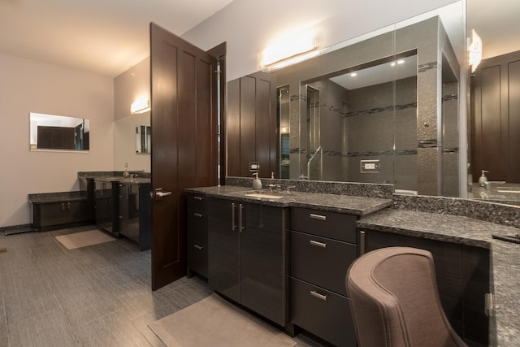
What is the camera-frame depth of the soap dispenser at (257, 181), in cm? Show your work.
Opposite edges: (257, 172), (257, 190)
Actual size across the line of sight ≈ 17.6 cm
Size in pixels = 190 - 172 = 18 px
Focal length ≈ 240 px
Distance = focal length · actual size / size in pixels = 240 · 17.6 / 18 = 234.7 cm
